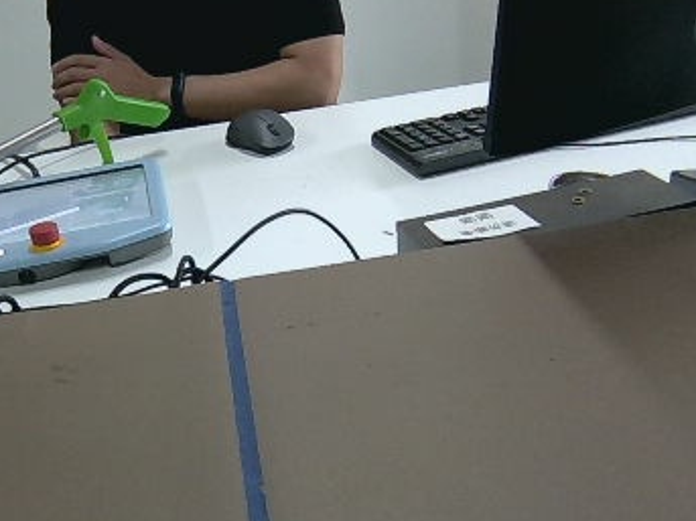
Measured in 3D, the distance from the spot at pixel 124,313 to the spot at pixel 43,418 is 4.8 inches.
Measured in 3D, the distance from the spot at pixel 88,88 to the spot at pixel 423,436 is 30.6 inches.
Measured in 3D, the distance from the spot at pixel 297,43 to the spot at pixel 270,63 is 1.9 inches.
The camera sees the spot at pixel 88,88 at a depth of 43.7 inches.
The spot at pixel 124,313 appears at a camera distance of 24.4 inches.
